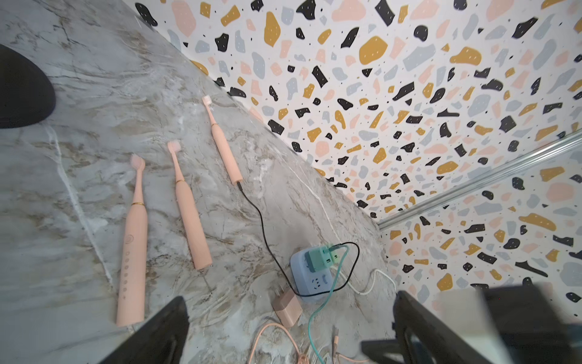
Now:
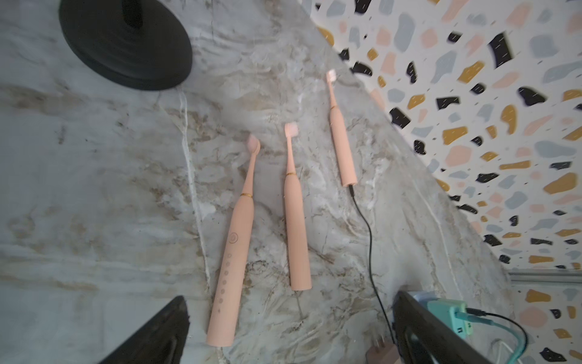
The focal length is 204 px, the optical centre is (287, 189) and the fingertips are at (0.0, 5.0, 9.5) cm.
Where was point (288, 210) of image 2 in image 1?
[182, 210]
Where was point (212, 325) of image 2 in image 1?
[120, 313]
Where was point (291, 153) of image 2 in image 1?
[177, 165]
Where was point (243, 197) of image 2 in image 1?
[134, 206]
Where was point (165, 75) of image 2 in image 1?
[24, 113]
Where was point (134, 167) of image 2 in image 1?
[3, 199]
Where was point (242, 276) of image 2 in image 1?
[144, 269]
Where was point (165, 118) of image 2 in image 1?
[32, 151]
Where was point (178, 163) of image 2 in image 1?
[56, 188]
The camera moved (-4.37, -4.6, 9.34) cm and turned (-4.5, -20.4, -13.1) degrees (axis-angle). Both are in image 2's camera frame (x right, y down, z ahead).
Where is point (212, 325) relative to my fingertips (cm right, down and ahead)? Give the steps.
Same point in image 1: (120, 313)
Lens distortion: small
Without the rotation = (120, 313) rotated by (4.5, 20.4, 13.1) degrees = (204, 247)
Disparity in y = 247 - 325 = -78 px
Pixels from centre = 247 - 189 = 58 px
Depth = (focal length * move down - pixels from centre * move ahead) / disparity = (204 * (-4.6) - 58 * 9.34) / (-78) = (-938.4 - 541.72) / (-78) = -1480.12 / (-78) = 19.0 cm
Right of the camera: about -6.9 cm
Down from the camera: about 11.9 cm
From the fingertips = (right, down, depth) - fingertips = (-6.9, 11.9, 19.0) - (0.0, 5.0, 9.5) = (-6.9, 6.9, 9.5) cm
Between the fingers? no
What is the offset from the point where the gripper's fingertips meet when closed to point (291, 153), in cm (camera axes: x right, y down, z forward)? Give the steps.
Same point in image 1: (177, 165)
Lens distortion: small
Without the rotation = (177, 165) rotated by (4.5, 20.4, 13.1) degrees = (266, 138)
Disparity in x = 266 - 291 = -25 px
Pixels from centre = 266 - 287 = -21 px
Depth = (focal length * move right - pixels from centre * move ahead) / disparity = (204 * (-4.37) - (-21) * 9.34) / (-25) = (-891.48 - (-196.14)) / (-25) = -695.34 / (-25) = 27.8 cm
Right of the camera: about 0.5 cm
Down from the camera: about -4.5 cm
From the fingertips = (right, down, depth) - fingertips = (0.5, -4.5, 27.8) - (0.0, 5.0, 9.5) = (0.5, -9.5, 18.3) cm
Between the fingers? no
